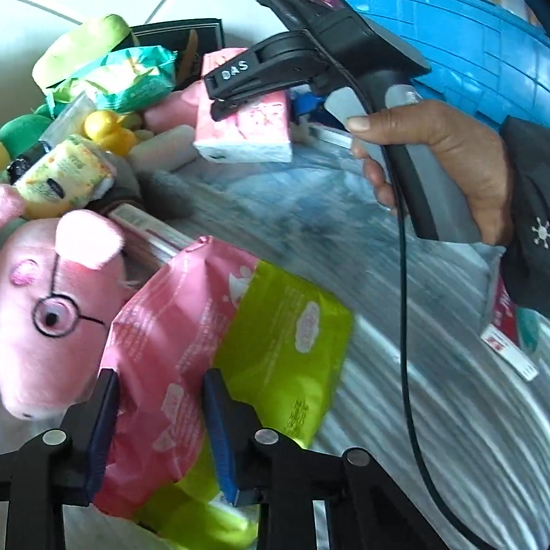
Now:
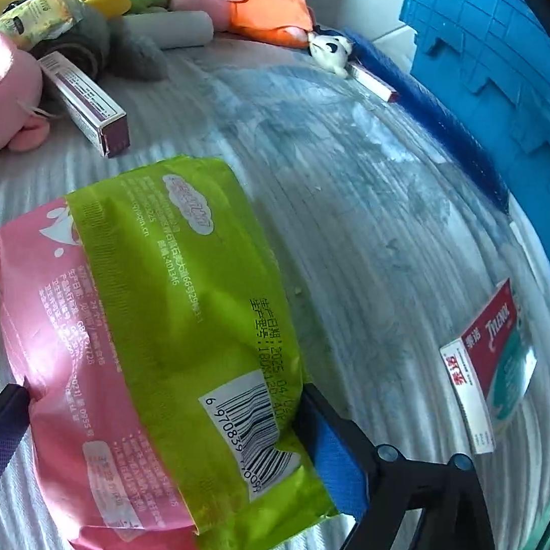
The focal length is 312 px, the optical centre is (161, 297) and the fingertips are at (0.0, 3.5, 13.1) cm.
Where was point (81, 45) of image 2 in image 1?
[124, 199]
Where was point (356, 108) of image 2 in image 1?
[347, 177]
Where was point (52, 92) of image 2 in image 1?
[133, 259]
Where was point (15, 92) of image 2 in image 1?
[114, 272]
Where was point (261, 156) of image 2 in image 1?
[321, 261]
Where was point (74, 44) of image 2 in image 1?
[122, 202]
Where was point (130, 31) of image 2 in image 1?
[147, 169]
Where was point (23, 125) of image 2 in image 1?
[121, 301]
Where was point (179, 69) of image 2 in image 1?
[201, 195]
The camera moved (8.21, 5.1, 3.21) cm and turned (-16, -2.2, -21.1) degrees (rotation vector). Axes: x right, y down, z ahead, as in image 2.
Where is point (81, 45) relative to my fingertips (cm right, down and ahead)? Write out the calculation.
Match in image 1: (124, 199)
Lens distortion: too large to triangulate
Depth by eye ≈ 17.0 cm
Right of the camera ≈ -6.0 cm
Down from the camera ≈ -18.8 cm
From the fingertips = (right, down, depth) - fingertips = (-6.0, -18.8, 17.0) - (0.0, 3.5, 13.1) = (-6.0, -22.3, 3.9) cm
Between the fingers? no
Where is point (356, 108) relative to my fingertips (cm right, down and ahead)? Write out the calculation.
Match in image 1: (347, 177)
Lens distortion: large, but it mostly cancels out here
With the camera's turn undone = (347, 177) rotated by (16, 2.2, 21.1) degrees = (442, 155)
Disparity in x = 442 - 356 = 86 px
Pixels from centre = 442 - 161 = 281 px
Depth = (focal length · move right - pixels from centre · move ahead) / disparity = (312 · 8.21 - 281 · 3.21) / 86 = (2561.52 - 902.01) / 86 = 1659.51 / 86 = 19.3 cm
Right of the camera ≈ 16.8 cm
Down from the camera ≈ -16.3 cm
From the fingertips = (right, down, depth) - fingertips = (16.8, -16.3, 19.3) - (0.0, 3.5, 13.1) = (16.8, -19.8, 6.2) cm
Between the fingers? no
